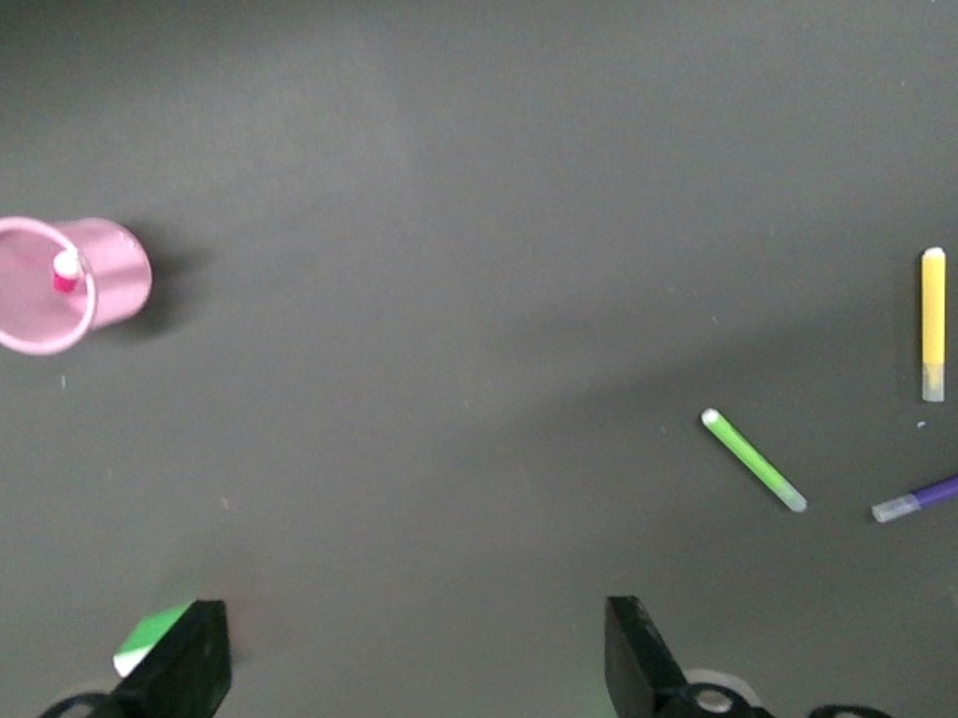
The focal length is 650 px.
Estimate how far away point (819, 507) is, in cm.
59.6
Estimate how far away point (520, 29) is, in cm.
47.8
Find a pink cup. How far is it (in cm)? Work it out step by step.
Location: (32, 308)
Opposite edges: (56, 223), (56, 352)
Size in the image = 352 - 223 = 129 px
True size ~ 8.9 cm
Distance = focal length * true size / size in the image = 650 * 8.9 / 129 = 44.8 cm
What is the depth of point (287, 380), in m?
0.56
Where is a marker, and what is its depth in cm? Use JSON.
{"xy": [714, 420], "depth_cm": 56.2}
